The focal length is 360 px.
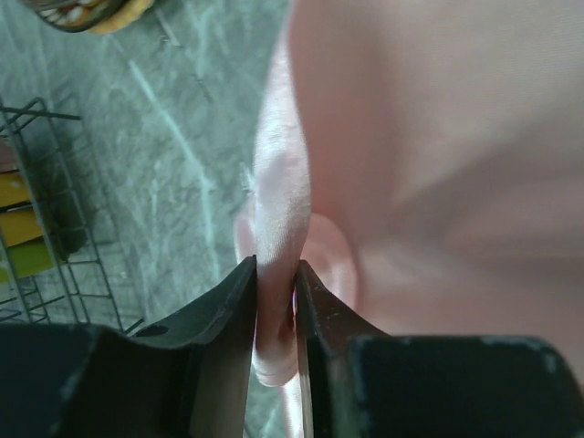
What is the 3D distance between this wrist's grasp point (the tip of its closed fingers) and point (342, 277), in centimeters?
4.0

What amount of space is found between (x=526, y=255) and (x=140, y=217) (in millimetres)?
245

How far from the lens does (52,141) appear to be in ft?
1.005

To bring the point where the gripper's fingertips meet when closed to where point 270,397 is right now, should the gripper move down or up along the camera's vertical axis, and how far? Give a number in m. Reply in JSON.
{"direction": "down", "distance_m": 0.100}

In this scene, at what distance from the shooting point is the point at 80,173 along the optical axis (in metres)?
0.305

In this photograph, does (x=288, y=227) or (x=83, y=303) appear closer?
(x=288, y=227)

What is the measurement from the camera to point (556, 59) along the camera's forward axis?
112mm

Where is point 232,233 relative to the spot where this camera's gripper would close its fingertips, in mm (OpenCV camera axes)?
(-30, -10, 68)

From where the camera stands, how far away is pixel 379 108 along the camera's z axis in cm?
14.7

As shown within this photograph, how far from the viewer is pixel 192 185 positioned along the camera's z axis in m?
0.227

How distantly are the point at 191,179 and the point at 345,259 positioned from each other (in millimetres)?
114

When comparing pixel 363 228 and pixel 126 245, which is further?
pixel 126 245

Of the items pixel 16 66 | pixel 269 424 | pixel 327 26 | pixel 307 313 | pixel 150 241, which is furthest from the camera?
pixel 16 66

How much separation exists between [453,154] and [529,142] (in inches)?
0.98

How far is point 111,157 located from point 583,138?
0.281 m

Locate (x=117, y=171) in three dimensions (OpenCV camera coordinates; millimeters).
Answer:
(-133, -38, 271)

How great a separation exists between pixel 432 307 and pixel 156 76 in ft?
0.667

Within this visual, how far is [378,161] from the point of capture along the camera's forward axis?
0.504 ft

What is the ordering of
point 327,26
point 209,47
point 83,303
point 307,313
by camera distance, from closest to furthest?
1. point 307,313
2. point 327,26
3. point 209,47
4. point 83,303

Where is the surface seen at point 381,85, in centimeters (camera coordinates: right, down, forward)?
(3.7, -5.5, 14.4)

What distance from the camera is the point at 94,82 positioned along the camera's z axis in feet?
0.849

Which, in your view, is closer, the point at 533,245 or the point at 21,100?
the point at 533,245

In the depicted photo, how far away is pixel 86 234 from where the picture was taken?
324 mm

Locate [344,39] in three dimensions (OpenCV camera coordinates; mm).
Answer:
(22, -75, 146)

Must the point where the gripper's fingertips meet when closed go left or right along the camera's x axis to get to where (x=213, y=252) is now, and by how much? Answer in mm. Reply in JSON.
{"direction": "left", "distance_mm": 44}

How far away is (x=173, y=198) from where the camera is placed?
0.241 m

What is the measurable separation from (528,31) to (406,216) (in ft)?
0.249
